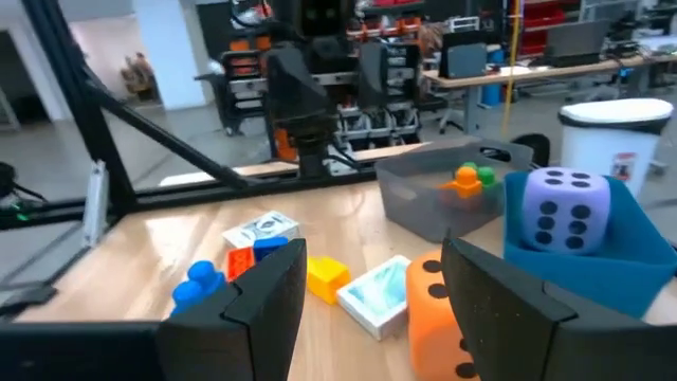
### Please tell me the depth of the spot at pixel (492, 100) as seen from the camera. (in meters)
I'd estimate 3.88 meters.

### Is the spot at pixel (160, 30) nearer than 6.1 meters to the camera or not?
yes

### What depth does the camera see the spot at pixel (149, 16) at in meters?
4.54 meters or so.

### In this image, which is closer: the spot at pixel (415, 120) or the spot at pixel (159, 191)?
The spot at pixel (159, 191) is closer.

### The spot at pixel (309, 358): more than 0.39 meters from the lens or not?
no

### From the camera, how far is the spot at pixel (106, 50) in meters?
4.72 meters, roughly.

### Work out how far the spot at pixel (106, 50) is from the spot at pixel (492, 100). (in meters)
Around 5.13 meters.

